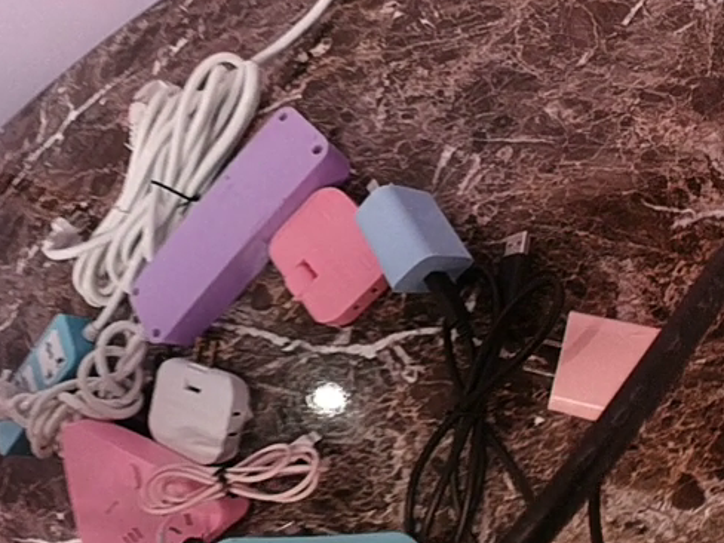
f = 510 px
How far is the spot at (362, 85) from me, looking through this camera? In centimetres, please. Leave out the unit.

29.9

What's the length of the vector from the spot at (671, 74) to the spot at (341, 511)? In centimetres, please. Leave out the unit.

28.5

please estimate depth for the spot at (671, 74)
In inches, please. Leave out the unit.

8.6

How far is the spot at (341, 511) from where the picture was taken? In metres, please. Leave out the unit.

0.244

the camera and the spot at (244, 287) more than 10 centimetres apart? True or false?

True

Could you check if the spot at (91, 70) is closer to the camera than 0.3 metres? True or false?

False

